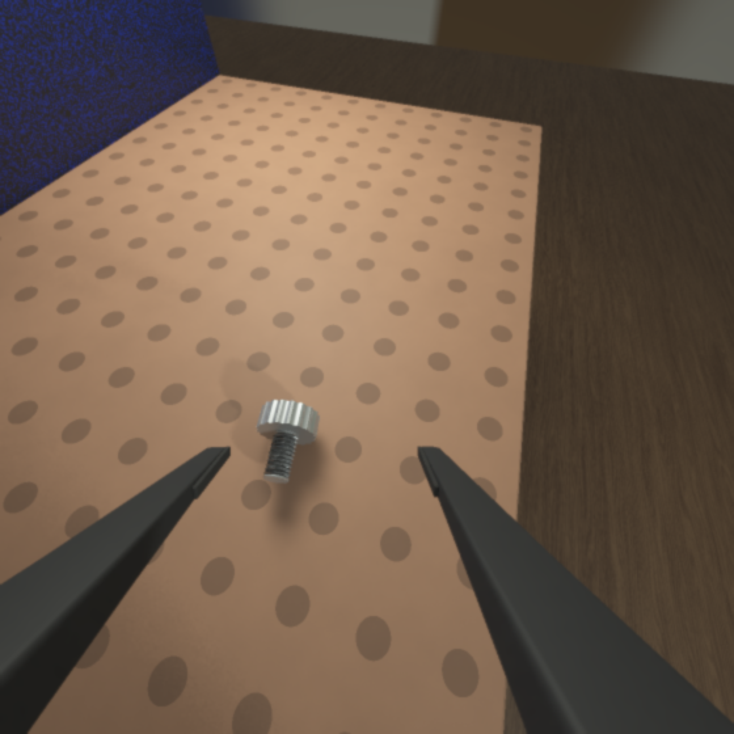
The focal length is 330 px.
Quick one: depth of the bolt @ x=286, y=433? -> 10.3 inches
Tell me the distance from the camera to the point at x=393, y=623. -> 8.8 inches
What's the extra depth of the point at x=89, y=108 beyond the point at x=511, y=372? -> 7.4 inches
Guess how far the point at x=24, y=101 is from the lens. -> 17.6 inches
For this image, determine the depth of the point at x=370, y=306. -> 14.9 inches
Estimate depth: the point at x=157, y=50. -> 23.6 inches
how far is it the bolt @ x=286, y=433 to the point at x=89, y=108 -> 25.3 inches
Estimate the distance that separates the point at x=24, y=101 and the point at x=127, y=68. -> 7.6 inches
